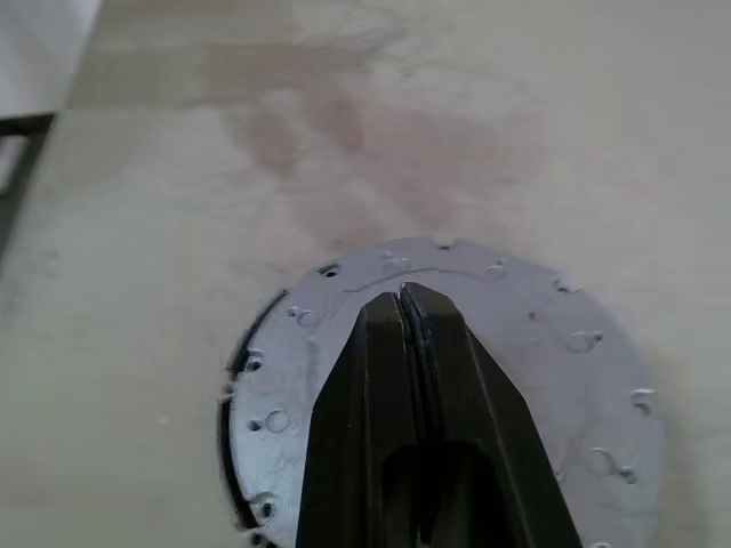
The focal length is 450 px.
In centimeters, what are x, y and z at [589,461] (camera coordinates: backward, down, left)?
(-9.0, 3.7, -4.6)

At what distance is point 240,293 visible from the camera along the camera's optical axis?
0.521ft

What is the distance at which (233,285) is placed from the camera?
0.529ft

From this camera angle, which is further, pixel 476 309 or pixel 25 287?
pixel 25 287

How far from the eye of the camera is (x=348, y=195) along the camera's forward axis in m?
0.189

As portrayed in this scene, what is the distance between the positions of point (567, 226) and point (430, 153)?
0.068 metres

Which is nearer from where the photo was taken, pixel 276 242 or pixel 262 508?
pixel 262 508

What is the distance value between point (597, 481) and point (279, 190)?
153 millimetres

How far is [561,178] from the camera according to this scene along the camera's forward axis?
18.8 centimetres

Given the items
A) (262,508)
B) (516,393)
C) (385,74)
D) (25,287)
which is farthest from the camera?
(385,74)

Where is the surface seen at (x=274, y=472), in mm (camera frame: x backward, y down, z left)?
(-93, 41, 18)

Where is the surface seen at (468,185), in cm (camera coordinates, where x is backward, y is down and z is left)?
(-18.9, -3.8, -4.5)

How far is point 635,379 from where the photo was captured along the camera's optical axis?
103mm

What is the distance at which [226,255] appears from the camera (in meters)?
0.171

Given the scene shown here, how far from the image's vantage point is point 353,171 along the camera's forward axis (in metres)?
0.198

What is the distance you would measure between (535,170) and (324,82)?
12.3 cm

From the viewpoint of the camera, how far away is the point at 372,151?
20.6 centimetres

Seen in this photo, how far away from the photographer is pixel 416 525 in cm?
6.4

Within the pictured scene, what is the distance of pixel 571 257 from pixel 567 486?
95mm

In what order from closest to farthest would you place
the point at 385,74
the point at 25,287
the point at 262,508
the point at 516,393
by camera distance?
the point at 516,393 → the point at 262,508 → the point at 25,287 → the point at 385,74

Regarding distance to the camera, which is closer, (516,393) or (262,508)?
(516,393)

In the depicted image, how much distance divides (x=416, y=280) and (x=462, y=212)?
72mm

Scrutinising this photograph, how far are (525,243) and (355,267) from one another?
77 mm
